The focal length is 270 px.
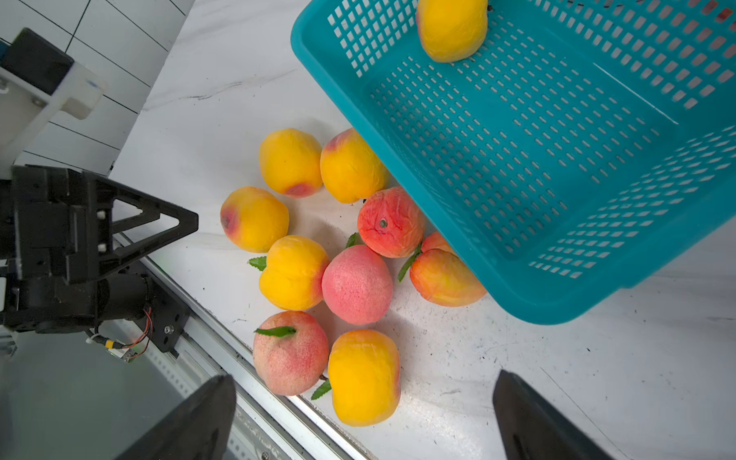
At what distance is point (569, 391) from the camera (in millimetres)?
249

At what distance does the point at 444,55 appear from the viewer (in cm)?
30.5

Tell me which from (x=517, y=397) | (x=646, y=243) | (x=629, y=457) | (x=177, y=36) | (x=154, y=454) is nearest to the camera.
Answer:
(x=154, y=454)

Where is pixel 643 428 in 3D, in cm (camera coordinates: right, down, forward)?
(22.9, 15.4, 22.9)

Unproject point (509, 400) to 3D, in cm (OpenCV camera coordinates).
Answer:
(4.5, 5.1, 8.8)

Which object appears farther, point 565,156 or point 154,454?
point 565,156

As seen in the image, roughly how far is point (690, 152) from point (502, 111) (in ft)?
0.50

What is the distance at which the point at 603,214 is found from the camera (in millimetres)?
240

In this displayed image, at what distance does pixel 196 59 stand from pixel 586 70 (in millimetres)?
603

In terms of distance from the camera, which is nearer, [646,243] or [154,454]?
[154,454]

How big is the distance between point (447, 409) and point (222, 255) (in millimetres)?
347

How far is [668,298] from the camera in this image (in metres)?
0.24

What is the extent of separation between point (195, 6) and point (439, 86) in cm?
53.5

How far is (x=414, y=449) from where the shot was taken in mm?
277

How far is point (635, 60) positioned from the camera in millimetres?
258

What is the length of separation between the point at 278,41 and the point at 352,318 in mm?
435

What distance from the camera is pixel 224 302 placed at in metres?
0.38

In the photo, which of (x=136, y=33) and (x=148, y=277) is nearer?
(x=148, y=277)

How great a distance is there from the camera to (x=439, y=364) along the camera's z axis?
0.938 ft

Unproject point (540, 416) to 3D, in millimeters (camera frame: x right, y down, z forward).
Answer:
(47, 47, 74)

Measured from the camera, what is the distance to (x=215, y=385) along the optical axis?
85 millimetres

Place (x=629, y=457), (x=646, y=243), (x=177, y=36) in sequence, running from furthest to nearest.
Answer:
1. (x=177, y=36)
2. (x=629, y=457)
3. (x=646, y=243)

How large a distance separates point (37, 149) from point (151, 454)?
0.74 m
